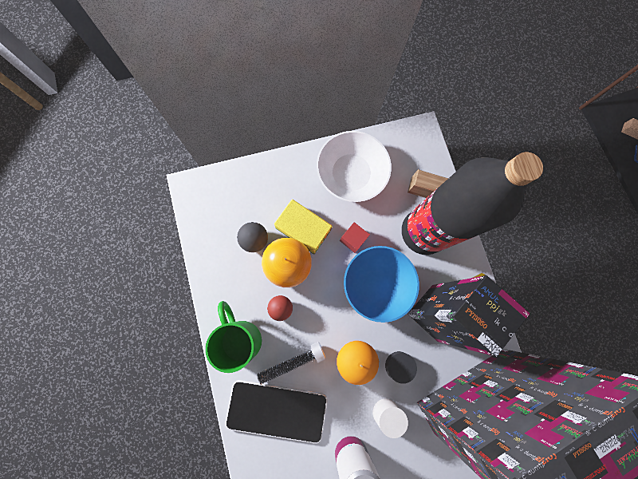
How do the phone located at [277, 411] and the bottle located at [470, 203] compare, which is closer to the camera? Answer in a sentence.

Measured from the camera, the closer of the phone located at [277, 411] and the bottle located at [470, 203] is the bottle.

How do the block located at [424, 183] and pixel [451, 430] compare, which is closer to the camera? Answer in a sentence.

Measured from the camera, the closer of the block located at [424, 183] and pixel [451, 430] is pixel [451, 430].

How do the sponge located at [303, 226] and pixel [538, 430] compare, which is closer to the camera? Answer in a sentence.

Measured from the camera, the closer of the sponge located at [303, 226] and pixel [538, 430] is pixel [538, 430].

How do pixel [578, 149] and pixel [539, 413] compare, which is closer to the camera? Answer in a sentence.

Measured from the camera, the closer of pixel [578, 149] and pixel [539, 413] is pixel [539, 413].

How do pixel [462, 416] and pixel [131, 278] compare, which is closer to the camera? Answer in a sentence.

Measured from the camera, the closer of pixel [462, 416] and pixel [131, 278] is pixel [462, 416].

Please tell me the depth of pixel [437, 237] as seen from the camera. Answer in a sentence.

Looking through the camera, pixel [437, 237] is about 53.2 centimeters away.

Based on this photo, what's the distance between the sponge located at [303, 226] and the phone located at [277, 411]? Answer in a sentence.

From the sponge located at [303, 226] to the phone located at [277, 411] it is 30.9 centimeters.

